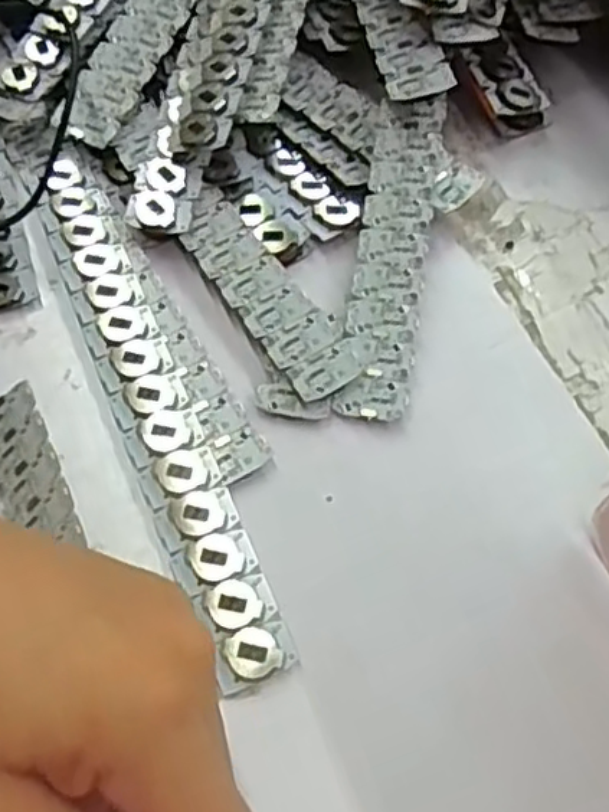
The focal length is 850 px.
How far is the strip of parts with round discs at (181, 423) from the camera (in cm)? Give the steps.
Edges: (68, 153), (273, 677)
Physical size ≈ 22.7 cm
Size in the image = sqrt((273 - 68)^2 + (677 - 153)^2) = 563 px
Depth = focal length * physical size / size in the image = 850 * 22.7 / 563 = 34.3 cm
